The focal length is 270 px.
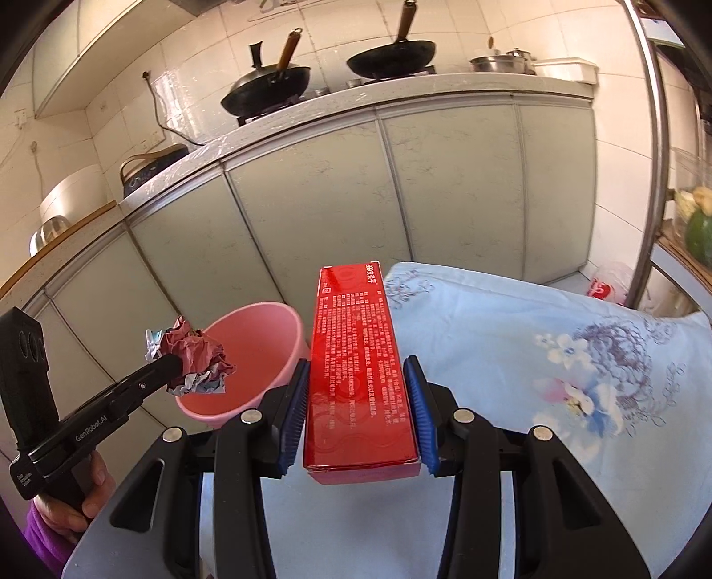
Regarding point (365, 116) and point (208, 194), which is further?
point (208, 194)

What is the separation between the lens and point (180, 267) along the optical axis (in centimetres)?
70.2

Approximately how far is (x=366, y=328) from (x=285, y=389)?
5.2 centimetres

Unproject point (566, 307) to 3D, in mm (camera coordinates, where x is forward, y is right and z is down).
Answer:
(249, 242, 15)

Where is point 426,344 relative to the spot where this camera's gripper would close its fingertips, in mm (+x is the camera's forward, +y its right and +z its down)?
(164, 75, 19)

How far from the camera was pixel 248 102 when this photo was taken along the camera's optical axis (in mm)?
644

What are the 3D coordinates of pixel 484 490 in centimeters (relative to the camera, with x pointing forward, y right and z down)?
(4.7, 3.0, 4.6)

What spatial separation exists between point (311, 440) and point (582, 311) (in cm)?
31.1

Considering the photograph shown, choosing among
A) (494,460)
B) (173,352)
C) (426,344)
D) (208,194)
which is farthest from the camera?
(208,194)

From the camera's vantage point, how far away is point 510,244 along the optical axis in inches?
30.44

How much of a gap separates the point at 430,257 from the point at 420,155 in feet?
0.98

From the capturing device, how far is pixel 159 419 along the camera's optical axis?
0.55 m

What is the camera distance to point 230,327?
44.2cm

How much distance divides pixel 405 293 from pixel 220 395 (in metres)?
0.36

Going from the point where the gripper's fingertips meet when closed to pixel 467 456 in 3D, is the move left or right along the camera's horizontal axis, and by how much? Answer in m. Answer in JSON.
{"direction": "right", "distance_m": 0.028}

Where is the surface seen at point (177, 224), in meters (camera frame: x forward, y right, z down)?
(0.630, -0.503, -0.194)

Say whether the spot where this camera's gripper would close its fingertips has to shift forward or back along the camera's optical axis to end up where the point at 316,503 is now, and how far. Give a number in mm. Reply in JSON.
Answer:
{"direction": "forward", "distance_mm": 52}

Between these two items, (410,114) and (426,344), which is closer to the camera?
(426,344)

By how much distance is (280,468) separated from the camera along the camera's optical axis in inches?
2.51

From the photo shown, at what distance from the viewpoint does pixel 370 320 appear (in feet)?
0.45

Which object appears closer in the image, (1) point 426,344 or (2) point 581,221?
(1) point 426,344

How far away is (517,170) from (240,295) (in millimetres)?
906

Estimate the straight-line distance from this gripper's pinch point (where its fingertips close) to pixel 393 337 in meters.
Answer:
0.02

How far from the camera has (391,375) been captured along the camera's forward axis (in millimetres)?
108

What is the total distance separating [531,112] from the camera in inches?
20.85

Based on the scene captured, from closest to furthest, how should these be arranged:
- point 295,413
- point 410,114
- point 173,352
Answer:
point 295,413 < point 173,352 < point 410,114

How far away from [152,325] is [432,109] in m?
0.97
